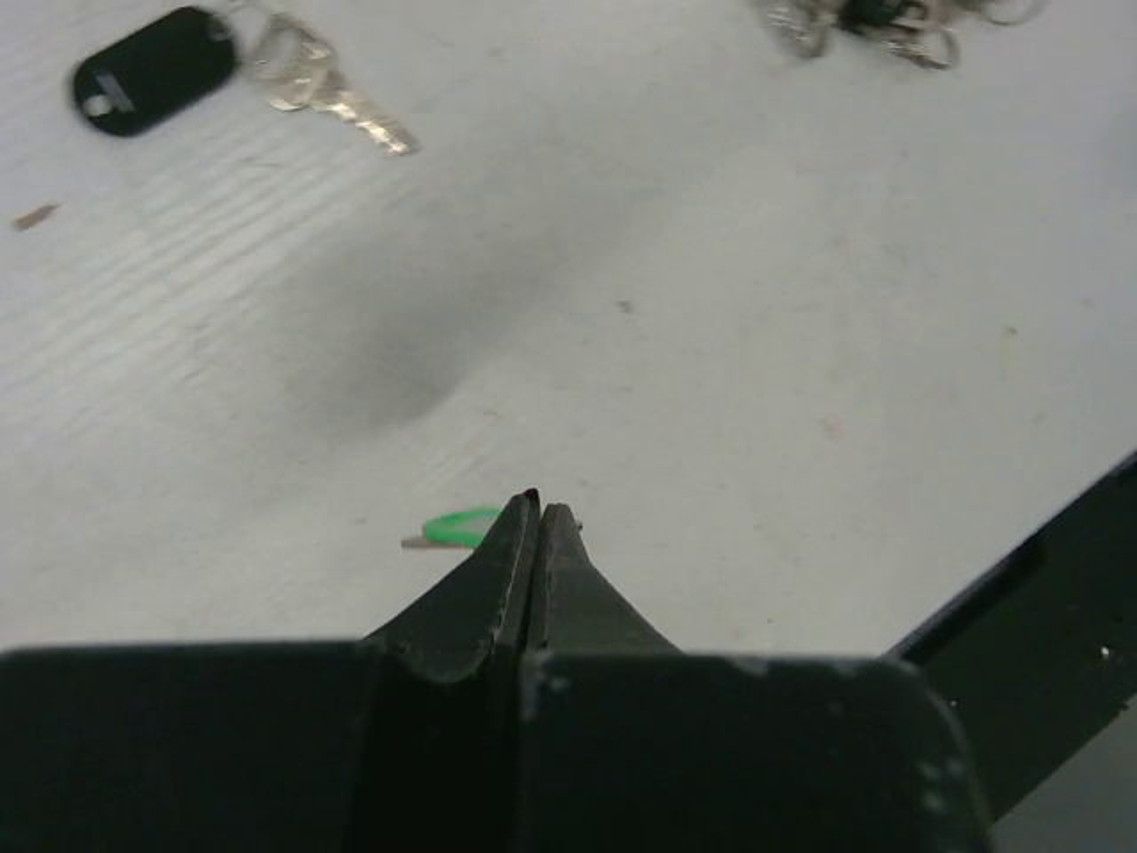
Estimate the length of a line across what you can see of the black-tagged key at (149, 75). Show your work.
Physical span ≈ 4.8 cm
Edges: (80, 114), (231, 31)
Span in the image = √((231 − 80)² + (114 − 31)²) = 172 px
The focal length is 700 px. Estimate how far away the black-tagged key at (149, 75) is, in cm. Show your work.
Distance = focal length × physical span ÷ span in the image = 700 × 4.8 ÷ 172 = 19.5 cm
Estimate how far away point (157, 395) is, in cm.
21.9
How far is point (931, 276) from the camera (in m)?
0.295
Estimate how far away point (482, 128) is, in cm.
22.8
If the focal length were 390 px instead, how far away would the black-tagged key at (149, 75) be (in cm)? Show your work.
Distance = focal length × physical span ÷ span in the image = 390 × 4.8 ÷ 172 = 10.9 cm
